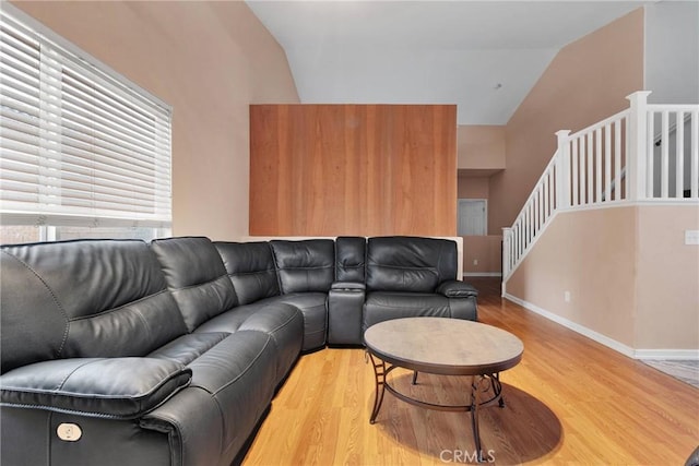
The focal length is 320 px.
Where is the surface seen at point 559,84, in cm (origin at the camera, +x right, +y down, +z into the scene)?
(369, -261, 563)

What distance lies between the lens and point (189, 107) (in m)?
2.75

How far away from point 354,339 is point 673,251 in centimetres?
291

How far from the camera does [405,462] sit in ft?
4.95

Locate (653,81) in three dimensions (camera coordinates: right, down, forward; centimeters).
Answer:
(387, -193, 408)

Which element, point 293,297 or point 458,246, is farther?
point 458,246

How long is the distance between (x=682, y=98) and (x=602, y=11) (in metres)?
1.53

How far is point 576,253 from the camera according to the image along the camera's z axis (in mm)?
3602

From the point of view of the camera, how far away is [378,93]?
249 inches

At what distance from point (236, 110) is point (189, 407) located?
333cm

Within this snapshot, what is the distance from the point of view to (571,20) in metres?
4.44

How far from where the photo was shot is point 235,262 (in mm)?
2852

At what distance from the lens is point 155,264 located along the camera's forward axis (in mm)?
1934

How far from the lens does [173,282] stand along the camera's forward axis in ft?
6.67

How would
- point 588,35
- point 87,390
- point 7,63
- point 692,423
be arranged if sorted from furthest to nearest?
1. point 588,35
2. point 692,423
3. point 7,63
4. point 87,390

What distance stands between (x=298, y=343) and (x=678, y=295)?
3.31 m

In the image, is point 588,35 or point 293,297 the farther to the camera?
point 588,35

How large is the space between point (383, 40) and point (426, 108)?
1795 mm

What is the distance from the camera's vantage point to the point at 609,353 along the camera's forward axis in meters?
2.91

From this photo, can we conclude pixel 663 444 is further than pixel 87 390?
Yes

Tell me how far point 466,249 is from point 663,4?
5188 mm

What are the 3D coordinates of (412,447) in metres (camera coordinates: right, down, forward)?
(0.31, 1.08, 1.61)

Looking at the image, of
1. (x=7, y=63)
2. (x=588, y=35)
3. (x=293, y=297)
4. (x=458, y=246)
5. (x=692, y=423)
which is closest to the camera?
(x=7, y=63)
